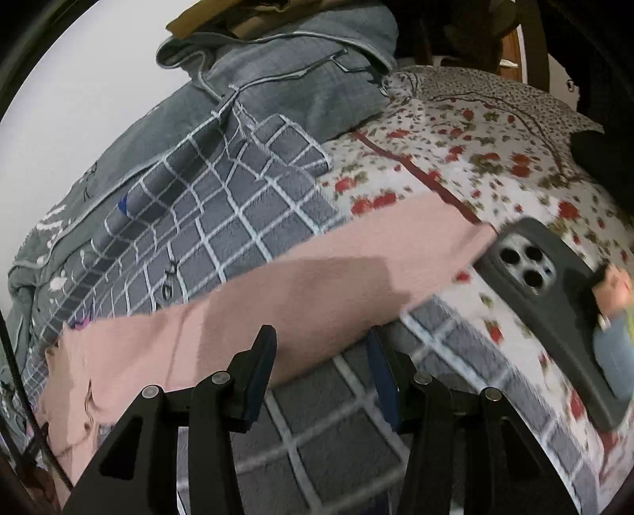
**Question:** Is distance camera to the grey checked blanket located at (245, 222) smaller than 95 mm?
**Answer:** No.

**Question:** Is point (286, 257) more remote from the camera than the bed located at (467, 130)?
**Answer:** No.

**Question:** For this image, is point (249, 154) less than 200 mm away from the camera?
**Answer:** No.

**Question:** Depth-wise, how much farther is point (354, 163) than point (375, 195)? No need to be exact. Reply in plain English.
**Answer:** Around 40 mm, I think.

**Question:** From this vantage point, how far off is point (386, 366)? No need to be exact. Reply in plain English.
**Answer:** 84 mm.

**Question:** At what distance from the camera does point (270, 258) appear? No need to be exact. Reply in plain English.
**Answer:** 186 mm or so.

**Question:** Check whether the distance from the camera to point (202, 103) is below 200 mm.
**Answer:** No.

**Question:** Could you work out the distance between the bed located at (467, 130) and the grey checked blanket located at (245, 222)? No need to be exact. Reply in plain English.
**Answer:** The distance is about 273 mm.

